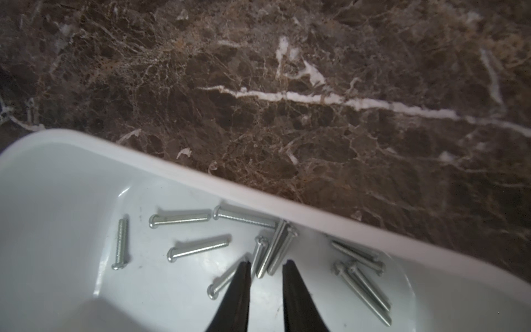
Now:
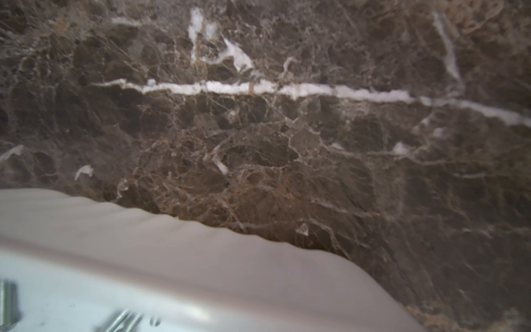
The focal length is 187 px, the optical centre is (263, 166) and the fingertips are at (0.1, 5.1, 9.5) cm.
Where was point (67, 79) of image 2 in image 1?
[180, 83]
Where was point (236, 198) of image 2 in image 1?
[302, 184]
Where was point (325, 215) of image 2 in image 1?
[377, 206]
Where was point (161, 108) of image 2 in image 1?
[249, 109]
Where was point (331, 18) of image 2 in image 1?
[392, 50]
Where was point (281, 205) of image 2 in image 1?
[340, 194]
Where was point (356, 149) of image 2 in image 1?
[407, 154]
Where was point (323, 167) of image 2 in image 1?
[377, 166]
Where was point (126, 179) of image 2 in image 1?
[216, 161]
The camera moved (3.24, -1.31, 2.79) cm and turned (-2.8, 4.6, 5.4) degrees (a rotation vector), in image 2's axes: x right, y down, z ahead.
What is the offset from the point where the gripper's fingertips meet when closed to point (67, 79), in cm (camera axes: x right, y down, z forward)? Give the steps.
In image 1: (180, 83)
Lens distortion: small
Corrected for the turn = (180, 83) rotated by (2.8, -4.6, -5.4) degrees = (151, 78)
Parallax in x = 151 − 67 = 84 px
Pixels from centre = 151 − 263 = -112 px
Depth = (focal length × move right − pixels from centre × move ahead) / parallax = (187 × 3.24 − (-112) × 2.79) / 84 = (605.88 − (-312.48)) / 84 = 918.36 / 84 = 10.9 cm
Right of the camera ≈ -11.5 cm
Down from the camera ≈ -4.8 cm
From the fingertips = (right, down, depth) − fingertips = (-11.5, -4.8, 10.9) − (0.1, 5.1, 9.5) = (-11.6, -9.9, 1.4) cm
Is that point where the fingertips would close? no
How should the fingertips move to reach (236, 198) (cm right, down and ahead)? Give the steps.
In image 1: (302, 184)
Lens distortion: small
Corrected for the turn = (302, 184) rotated by (2.8, -4.6, -5.4) degrees = (288, 172)
Parallax in x = 288 − 236 = 52 px
Pixels from centre = 288 − 263 = 25 px
Depth = (focal length × move right − pixels from centre × move ahead) / parallax = (187 × 3.24 − 25 × 2.79) / 52 = (605.88 − 69.75) / 52 = 536.13 / 52 = 10.3 cm
Right of the camera ≈ -1.5 cm
Down from the camera ≈ 1.6 cm
From the fingertips = (right, down, depth) − fingertips = (-1.5, 1.6, 10.3) − (0.1, 5.1, 9.5) = (-1.6, -3.5, 0.8) cm
Is that point where the fingertips would close? no
